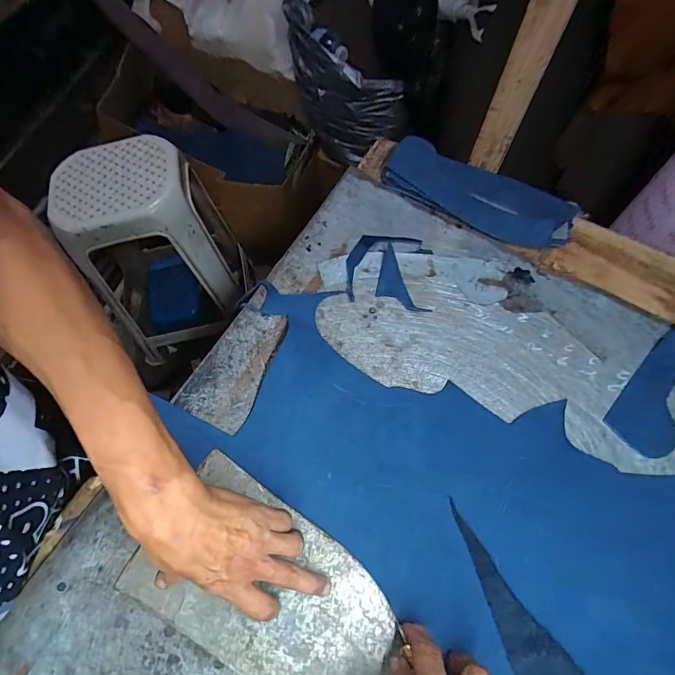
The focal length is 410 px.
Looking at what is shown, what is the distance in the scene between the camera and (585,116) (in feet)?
3.737

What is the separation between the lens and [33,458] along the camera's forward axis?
0.319 meters

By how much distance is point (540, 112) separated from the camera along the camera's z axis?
1167 millimetres

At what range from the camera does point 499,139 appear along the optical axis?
52.9 cm

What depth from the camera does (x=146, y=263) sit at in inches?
53.80

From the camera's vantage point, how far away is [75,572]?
0.344 metres

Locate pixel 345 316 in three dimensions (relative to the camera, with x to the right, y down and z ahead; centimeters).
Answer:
(0.7, -2.1, 47.4)

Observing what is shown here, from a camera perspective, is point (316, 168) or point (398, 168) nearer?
point (398, 168)

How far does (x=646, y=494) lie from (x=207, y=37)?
1.715m

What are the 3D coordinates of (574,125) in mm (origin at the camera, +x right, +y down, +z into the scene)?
(602, -535, 1180)

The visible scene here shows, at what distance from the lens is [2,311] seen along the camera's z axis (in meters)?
0.253

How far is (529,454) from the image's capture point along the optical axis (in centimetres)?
41.6

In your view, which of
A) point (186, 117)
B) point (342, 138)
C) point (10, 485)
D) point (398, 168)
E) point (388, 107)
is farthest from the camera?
point (186, 117)

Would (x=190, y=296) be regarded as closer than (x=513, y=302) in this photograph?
No

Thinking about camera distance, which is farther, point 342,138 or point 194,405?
point 342,138

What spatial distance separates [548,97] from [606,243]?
2.585ft

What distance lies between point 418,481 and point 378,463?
42mm

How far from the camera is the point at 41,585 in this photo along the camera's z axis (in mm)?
334

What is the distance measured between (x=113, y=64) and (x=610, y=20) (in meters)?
1.258

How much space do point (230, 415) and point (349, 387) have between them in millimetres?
130

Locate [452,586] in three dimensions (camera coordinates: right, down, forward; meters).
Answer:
(0.102, 0.223, 0.356)

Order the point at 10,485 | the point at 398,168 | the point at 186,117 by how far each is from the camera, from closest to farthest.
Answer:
the point at 10,485, the point at 398,168, the point at 186,117

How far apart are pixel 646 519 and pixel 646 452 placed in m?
0.064
